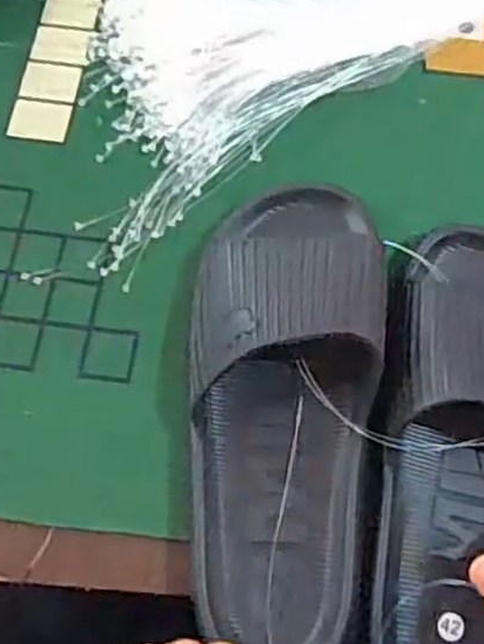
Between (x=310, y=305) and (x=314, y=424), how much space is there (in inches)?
2.72

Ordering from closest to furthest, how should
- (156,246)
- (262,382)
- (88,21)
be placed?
(262,382) → (156,246) → (88,21)

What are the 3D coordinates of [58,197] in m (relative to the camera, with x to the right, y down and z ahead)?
(-0.116, -0.080, 0.479)

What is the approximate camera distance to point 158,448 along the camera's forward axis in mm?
432

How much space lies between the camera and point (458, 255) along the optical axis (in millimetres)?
432

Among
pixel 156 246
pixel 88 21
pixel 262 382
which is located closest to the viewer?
pixel 262 382

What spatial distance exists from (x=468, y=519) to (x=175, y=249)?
0.743ft

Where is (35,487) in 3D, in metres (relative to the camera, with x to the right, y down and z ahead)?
(-0.113, 0.090, 0.429)

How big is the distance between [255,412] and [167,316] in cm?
8.3

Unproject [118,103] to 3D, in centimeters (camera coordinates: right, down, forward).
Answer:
(-8.2, -14.6, 49.6)

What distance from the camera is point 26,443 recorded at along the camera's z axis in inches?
17.16

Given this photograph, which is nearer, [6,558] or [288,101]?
[6,558]

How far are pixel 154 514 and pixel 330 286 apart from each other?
0.513ft

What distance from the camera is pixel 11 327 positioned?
455 millimetres

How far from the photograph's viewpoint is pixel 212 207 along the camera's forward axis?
469mm

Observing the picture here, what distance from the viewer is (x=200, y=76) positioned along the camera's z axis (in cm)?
48.3

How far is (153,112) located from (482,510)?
31.3 centimetres

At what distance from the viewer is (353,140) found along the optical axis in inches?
19.22

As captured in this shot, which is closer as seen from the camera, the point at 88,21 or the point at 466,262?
the point at 466,262

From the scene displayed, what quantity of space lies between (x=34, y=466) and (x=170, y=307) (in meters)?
0.116

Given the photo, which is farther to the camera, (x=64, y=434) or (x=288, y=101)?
(x=288, y=101)

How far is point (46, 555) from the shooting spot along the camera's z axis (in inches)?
16.54

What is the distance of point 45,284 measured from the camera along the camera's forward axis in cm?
46.2
